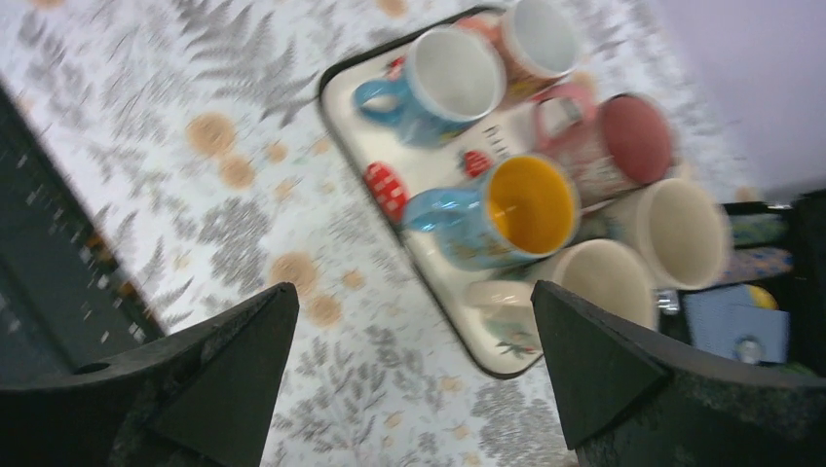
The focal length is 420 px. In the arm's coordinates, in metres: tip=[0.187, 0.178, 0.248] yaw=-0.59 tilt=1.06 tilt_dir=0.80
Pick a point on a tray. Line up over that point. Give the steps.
Tray: pixel (500, 136)
Where the gripper would land: (338, 300)
Gap right in the image ≈ 0.173 m
Gap up in the image ≈ 0.180 m
Image right, in the arm's axes = (cos(yaw), sin(yaw)) = (cos(-0.59), sin(-0.59)) = (0.831, -0.556)
Image up, in the arm's axes = (-sin(yaw), cos(yaw)) = (0.556, 0.831)
Move = gap right * image right + gap up * image up = 0.173 * (0.831, -0.556) + 0.180 * (0.556, 0.831) = (0.244, 0.053) m
New position = tip + move = (0.187, 0.178) + (0.244, 0.053) = (0.431, 0.231) m
Distance to move = sqrt(0.244^2 + 0.053^2) = 0.250 m
Already lined up (within 0.02 m)? 0.250 >= 0.02, so no
